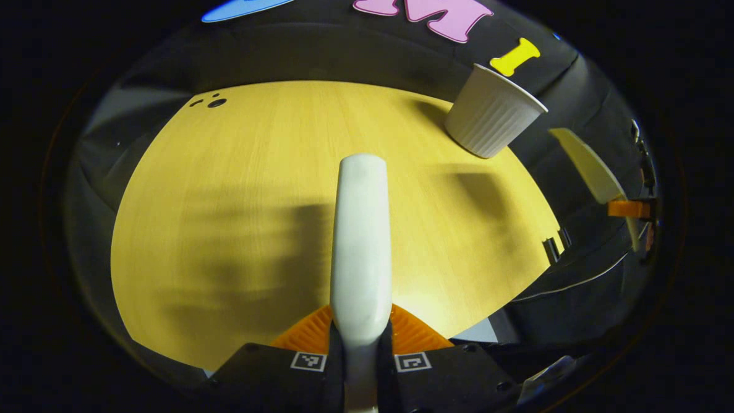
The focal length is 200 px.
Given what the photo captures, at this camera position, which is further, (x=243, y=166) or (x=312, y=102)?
(x=312, y=102)

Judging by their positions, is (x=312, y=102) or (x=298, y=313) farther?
(x=312, y=102)

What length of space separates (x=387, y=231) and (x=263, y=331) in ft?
0.58

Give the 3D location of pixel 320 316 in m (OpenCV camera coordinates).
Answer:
(-0.030, 0.081, 0.108)

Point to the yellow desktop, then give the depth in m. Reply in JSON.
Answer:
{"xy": [241, 193], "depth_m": 0.224}

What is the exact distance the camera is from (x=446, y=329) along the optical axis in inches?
7.44

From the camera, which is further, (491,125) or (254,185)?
(491,125)

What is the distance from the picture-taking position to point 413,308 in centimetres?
19.9

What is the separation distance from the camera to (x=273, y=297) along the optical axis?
0.559ft

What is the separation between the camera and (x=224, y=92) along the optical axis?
352mm

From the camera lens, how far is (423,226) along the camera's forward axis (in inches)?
10.28

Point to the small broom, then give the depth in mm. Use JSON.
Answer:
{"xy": [360, 236], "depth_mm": 117}

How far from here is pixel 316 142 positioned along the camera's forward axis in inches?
11.91

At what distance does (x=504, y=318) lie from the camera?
0.85 metres

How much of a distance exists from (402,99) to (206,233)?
22.54 inches

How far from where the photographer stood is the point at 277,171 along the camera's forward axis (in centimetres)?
25.5

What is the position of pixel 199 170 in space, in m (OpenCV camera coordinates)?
(-0.259, -0.069, 0.221)

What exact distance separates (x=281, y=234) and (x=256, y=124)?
0.25 meters

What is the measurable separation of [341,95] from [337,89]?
4.0 centimetres
